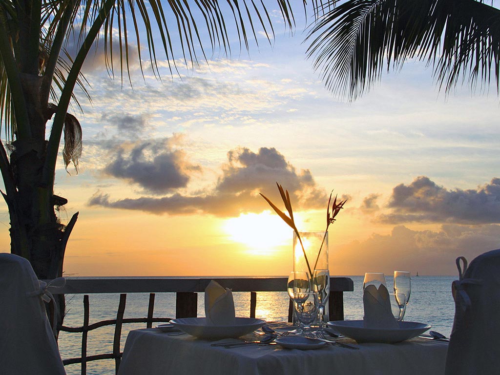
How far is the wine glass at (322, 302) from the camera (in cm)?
149.4
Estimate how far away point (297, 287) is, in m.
1.42
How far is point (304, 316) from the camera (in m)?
1.42
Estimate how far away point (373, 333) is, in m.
1.31
